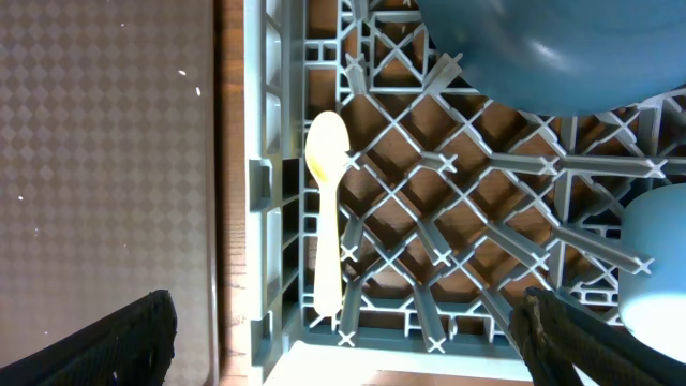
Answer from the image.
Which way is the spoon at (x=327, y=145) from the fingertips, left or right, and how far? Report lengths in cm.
left 1.0 centimetres

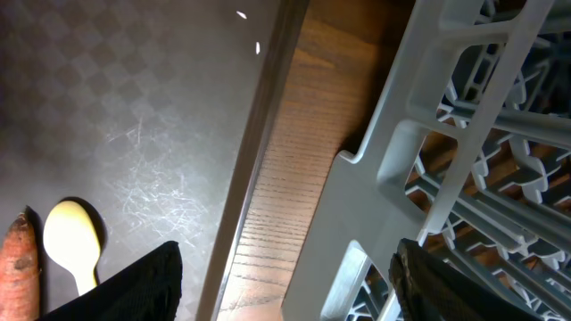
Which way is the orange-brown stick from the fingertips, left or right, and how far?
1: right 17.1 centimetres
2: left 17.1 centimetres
2: left 17.1 centimetres

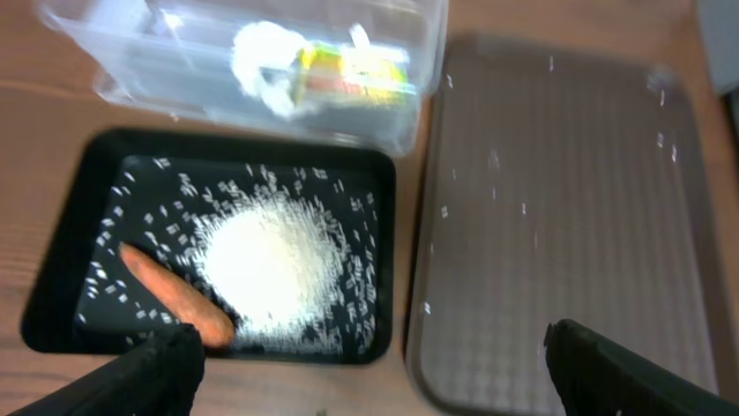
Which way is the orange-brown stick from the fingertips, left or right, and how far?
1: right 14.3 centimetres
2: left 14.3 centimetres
2: left 14.3 centimetres

